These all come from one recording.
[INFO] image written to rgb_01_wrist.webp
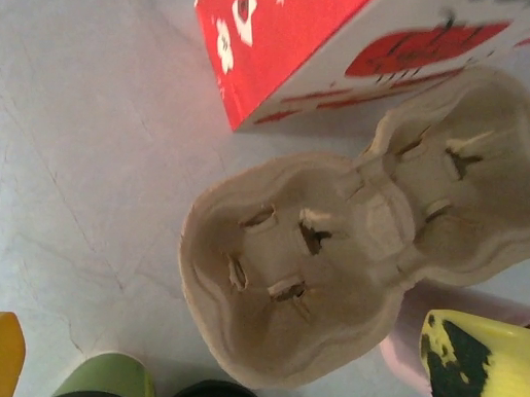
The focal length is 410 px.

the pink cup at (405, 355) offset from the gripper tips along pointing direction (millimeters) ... 139
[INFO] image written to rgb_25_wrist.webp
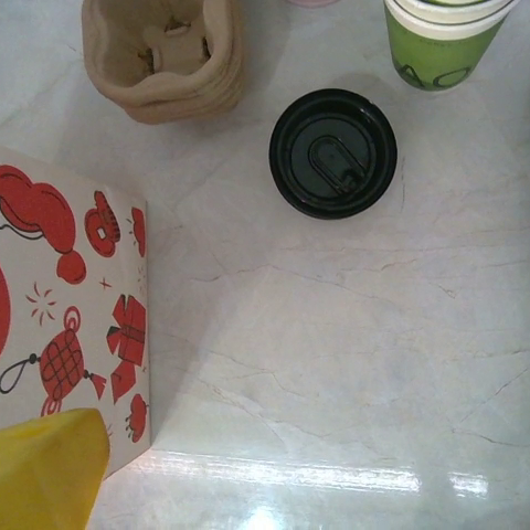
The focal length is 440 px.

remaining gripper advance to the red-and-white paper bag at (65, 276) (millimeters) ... 154
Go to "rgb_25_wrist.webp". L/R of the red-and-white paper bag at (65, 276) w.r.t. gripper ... left
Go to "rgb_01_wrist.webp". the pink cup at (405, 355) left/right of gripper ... right
